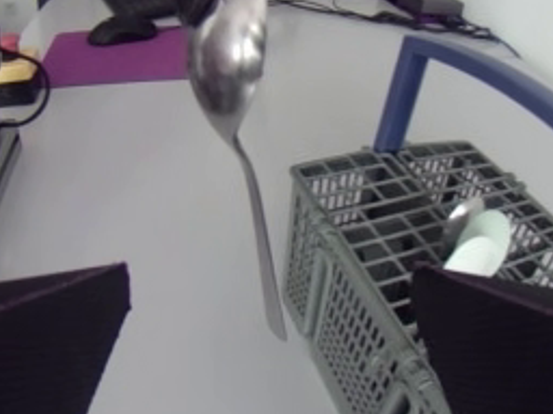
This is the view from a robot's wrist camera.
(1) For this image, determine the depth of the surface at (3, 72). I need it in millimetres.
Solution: 566 mm
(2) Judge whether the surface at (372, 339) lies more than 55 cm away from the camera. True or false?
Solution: false
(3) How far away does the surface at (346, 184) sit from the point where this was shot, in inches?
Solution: 12.4 in
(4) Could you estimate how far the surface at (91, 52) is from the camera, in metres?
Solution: 0.743 m
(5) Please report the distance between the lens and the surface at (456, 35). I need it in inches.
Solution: 38.1 in
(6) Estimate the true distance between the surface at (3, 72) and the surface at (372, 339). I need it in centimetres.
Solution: 57.8 cm
